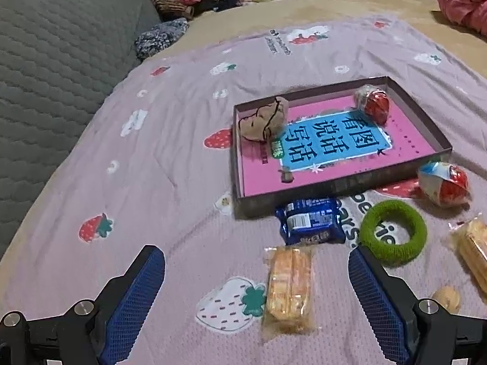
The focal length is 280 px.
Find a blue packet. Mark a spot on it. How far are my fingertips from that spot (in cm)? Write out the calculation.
Where the fingertips would meet: pixel (259, 247), depth: about 13.1 cm
Blue packet: pixel (308, 220), depth: about 30.9 cm
Forward = object depth - fingertip depth = 30.9 - 13.1 = 17.8 cm
Right of the fingertips: about 5.4 cm
Down from the fingertips: about 1.7 cm
Total distance = sqrt(forward^2 + right^2 + down^2) = sqrt(17.8^2 + 5.4^2 + 1.7^2) = 18.7 cm
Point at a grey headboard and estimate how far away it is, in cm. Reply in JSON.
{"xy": [36, 58], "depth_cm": 55.3}
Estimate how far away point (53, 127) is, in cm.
59.8
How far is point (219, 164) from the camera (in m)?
0.436
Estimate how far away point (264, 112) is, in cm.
44.7
